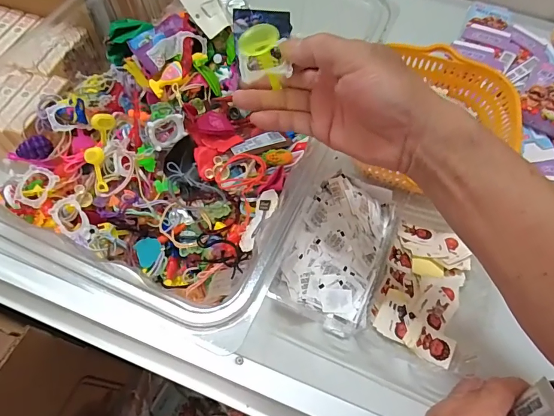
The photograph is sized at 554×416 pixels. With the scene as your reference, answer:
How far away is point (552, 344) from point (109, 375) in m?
0.614

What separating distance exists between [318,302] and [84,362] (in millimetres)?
396

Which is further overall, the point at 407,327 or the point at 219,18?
the point at 219,18

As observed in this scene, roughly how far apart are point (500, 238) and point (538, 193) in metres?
0.035

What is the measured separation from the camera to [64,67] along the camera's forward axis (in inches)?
19.67

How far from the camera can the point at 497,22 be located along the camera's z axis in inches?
25.46

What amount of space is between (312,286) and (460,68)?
346 millimetres

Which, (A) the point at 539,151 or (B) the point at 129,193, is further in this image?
(A) the point at 539,151

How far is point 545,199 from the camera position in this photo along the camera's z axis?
0.233 metres

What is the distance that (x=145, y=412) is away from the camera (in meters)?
0.727

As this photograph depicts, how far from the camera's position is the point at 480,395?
0.321m

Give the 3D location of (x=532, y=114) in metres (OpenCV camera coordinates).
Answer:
(0.345, -0.127, 0.523)

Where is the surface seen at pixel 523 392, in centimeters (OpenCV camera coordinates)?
(20.5, 15.4, 32.2)

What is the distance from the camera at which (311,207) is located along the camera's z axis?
412mm

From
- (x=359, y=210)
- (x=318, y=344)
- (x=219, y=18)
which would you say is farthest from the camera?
(x=219, y=18)

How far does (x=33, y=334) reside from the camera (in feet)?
1.307

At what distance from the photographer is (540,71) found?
0.550 meters

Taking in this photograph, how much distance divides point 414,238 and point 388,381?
0.158m

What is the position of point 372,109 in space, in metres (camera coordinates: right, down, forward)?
(0.063, -0.065, 0.257)

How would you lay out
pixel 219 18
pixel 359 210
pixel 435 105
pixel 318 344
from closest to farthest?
1. pixel 435 105
2. pixel 318 344
3. pixel 359 210
4. pixel 219 18

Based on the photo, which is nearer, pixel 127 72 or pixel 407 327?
pixel 407 327

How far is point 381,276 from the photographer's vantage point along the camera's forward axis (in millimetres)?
426

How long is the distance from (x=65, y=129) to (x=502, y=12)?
28.28 inches
